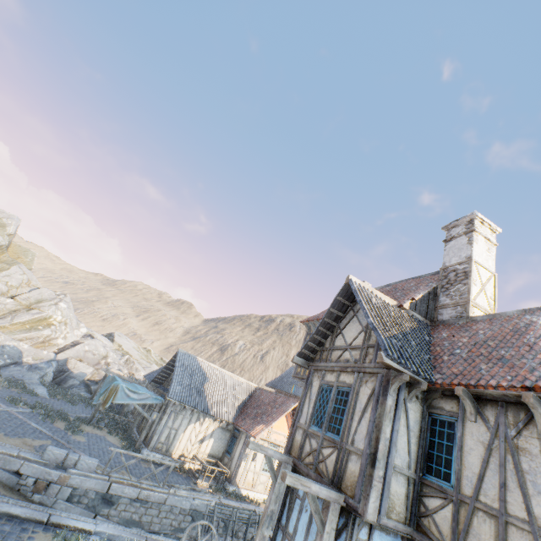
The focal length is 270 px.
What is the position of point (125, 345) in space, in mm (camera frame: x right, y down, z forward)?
(-21237, 10959, 39625)

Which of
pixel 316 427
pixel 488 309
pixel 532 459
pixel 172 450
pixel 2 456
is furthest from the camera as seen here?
pixel 172 450

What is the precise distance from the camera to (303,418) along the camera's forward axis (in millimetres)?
8969

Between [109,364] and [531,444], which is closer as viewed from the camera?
[531,444]

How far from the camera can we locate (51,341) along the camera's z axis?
25766 mm

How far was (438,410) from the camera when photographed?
6.31m

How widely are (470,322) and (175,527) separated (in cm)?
1578

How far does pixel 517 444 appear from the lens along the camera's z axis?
480 centimetres

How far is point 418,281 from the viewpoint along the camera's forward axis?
12.5 metres

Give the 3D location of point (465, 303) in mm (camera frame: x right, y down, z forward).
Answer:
(6742, 1126, 9359)

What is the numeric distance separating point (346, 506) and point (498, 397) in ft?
12.9

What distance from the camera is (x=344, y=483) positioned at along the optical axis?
621 cm

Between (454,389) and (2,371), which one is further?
(2,371)

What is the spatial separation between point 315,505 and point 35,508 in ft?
28.6

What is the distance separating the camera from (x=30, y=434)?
12.9m

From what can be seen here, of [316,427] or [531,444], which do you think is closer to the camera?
[531,444]

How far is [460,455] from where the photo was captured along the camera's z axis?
5469 millimetres

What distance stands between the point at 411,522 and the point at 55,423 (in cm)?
1845

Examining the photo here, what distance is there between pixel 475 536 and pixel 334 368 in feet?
14.8

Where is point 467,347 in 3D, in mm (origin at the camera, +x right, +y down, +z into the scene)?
(5236, 2061, 7207)

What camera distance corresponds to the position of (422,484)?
5859 millimetres

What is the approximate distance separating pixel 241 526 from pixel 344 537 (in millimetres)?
6866

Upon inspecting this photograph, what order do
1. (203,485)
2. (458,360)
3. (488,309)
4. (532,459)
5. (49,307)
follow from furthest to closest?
(49,307) > (203,485) > (488,309) > (458,360) > (532,459)
